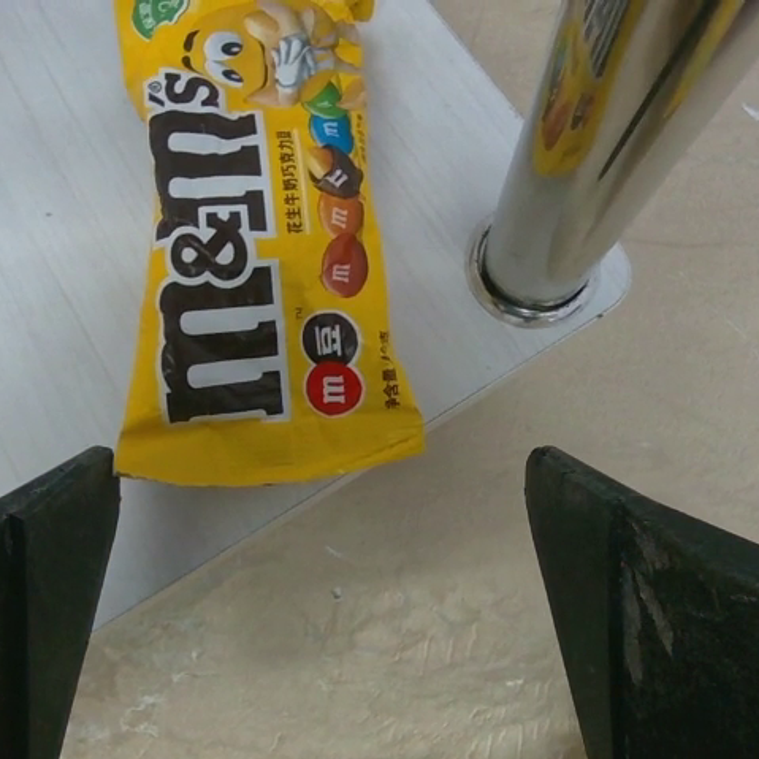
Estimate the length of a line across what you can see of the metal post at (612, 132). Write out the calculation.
True size ≈ 2.4 cm
Opposite edges: (543, 82), (667, 172)
Size in the image = √((667 − 543)² + (172 − 82)²) = 153 px
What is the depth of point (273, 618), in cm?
21.6
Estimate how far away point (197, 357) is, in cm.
14.1
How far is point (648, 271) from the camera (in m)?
0.228
